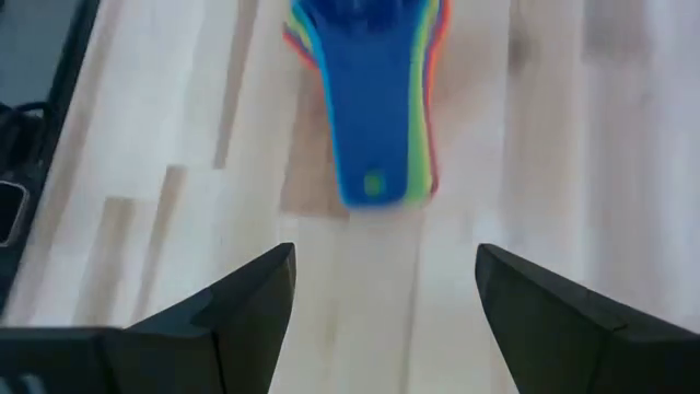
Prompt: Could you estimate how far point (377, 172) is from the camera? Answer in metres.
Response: around 0.155 metres

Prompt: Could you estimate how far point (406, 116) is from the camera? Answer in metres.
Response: around 0.152 metres

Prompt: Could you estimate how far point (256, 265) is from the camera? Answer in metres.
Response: around 0.086 metres

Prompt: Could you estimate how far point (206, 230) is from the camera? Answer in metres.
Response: around 0.224 metres

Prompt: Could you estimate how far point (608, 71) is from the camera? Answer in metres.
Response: around 0.198 metres

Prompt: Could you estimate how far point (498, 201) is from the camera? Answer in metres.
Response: around 0.193 metres

